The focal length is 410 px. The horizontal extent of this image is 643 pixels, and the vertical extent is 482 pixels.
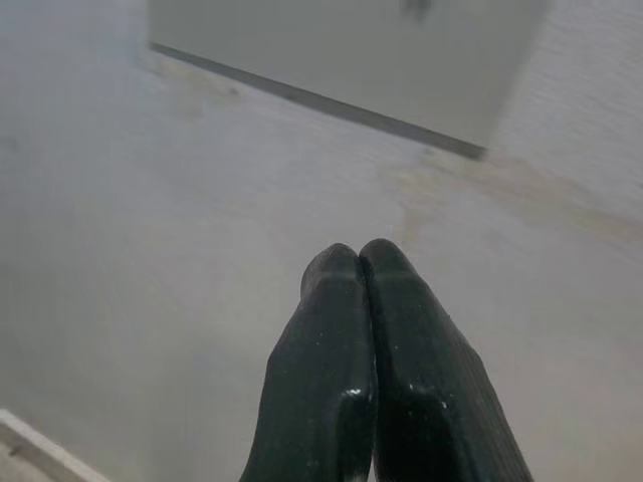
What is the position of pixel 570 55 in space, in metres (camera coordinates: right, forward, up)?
(0.146, 0.239, 0.107)

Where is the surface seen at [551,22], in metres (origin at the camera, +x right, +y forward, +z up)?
(0.133, 0.236, 0.125)

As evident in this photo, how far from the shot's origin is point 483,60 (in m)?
0.255

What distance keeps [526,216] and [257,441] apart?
277mm

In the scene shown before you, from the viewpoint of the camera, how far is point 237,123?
0.350m

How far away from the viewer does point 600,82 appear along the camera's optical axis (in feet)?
0.784

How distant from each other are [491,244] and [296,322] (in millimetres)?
265

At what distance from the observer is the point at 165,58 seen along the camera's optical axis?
1.161 feet

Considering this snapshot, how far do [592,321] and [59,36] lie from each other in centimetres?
53.0

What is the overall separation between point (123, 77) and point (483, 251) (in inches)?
14.07

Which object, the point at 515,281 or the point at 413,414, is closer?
the point at 413,414

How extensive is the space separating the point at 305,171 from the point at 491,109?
14.8cm

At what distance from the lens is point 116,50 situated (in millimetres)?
373

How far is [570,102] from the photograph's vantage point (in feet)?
0.813

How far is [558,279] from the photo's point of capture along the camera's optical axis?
290mm

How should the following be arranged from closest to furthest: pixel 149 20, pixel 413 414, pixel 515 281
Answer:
pixel 413 414 < pixel 515 281 < pixel 149 20

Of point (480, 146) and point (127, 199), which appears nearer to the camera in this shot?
point (480, 146)

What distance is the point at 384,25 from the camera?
0.270 metres

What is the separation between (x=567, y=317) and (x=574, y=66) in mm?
174

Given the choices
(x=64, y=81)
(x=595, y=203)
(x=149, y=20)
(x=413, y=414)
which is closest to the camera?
(x=413, y=414)

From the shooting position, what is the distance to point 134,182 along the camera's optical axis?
428 millimetres

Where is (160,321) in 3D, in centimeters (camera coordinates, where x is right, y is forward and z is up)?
(-20.0, 49.9, -10.5)
